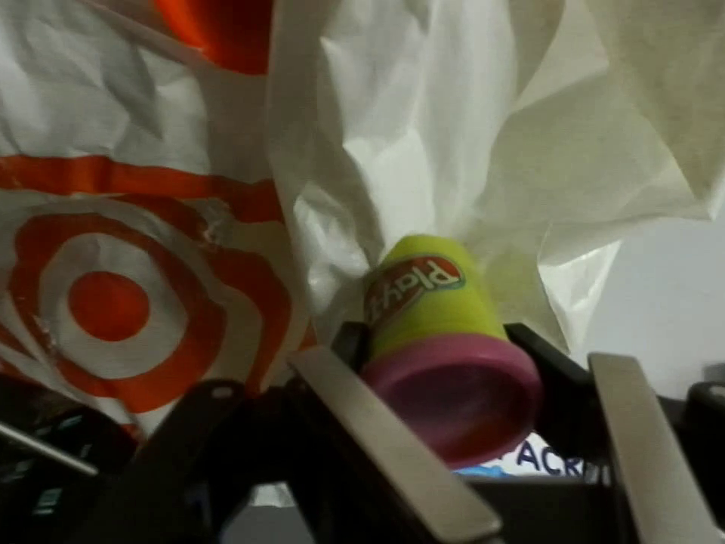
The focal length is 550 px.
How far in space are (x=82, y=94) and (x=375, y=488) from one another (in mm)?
189

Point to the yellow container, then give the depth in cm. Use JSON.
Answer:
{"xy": [439, 298], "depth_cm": 14.9}

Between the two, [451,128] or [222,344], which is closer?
[451,128]

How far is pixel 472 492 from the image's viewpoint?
0.257 ft

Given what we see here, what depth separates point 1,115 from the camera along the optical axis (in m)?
0.20

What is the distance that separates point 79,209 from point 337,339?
0.527 feet

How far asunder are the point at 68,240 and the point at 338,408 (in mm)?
207

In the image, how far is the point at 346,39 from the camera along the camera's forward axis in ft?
0.46

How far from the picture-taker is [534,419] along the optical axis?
0.458 ft

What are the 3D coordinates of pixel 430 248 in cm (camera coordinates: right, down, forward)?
(2.1, -0.7, 17.2)

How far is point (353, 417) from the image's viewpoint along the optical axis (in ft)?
0.33

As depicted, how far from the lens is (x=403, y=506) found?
0.254 feet

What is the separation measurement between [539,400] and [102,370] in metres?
0.23

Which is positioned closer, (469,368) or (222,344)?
(469,368)

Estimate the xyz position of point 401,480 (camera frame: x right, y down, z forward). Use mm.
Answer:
(6, 31, 82)

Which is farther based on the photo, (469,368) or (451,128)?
(451,128)

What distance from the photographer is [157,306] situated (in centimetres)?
27.4

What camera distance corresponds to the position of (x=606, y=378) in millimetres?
126
